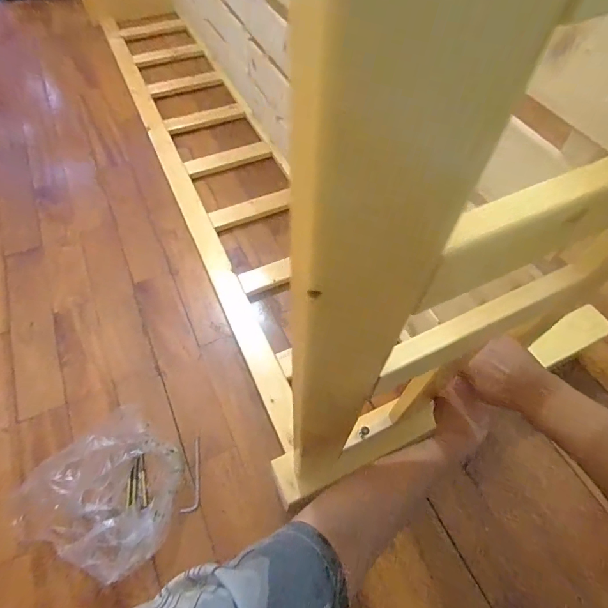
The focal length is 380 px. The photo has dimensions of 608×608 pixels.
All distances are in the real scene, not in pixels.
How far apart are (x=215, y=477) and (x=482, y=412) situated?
1.508 feet

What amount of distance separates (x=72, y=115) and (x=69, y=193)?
1.274ft

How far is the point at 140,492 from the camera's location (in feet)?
2.131

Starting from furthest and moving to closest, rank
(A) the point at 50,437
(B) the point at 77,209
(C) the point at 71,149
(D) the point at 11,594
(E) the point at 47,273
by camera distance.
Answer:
(C) the point at 71,149 → (B) the point at 77,209 → (E) the point at 47,273 → (A) the point at 50,437 → (D) the point at 11,594

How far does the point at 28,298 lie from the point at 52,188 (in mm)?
354

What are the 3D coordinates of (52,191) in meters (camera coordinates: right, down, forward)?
(-0.679, -0.302, 1.017)

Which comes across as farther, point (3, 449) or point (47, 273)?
point (47, 273)

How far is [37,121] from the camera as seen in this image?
1184 mm

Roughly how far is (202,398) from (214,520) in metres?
0.211

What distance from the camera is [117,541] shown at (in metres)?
0.600

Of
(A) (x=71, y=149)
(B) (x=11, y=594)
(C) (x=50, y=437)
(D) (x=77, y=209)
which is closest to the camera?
(B) (x=11, y=594)

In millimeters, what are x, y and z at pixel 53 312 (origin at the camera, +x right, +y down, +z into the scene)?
(-543, 19, 821)

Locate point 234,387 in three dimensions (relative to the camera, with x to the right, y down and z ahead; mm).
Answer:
(-139, 168, 760)

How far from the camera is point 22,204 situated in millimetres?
992

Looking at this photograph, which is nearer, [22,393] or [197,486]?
[197,486]

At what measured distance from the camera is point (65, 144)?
1.128 meters

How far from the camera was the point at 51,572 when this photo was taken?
59.5 centimetres

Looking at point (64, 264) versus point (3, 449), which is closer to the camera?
point (3, 449)

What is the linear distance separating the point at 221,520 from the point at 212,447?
12.0cm

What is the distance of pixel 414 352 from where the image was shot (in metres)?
0.316

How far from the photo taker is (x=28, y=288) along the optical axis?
2.818ft

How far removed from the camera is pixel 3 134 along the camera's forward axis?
44.65 inches

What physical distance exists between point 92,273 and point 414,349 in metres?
0.833
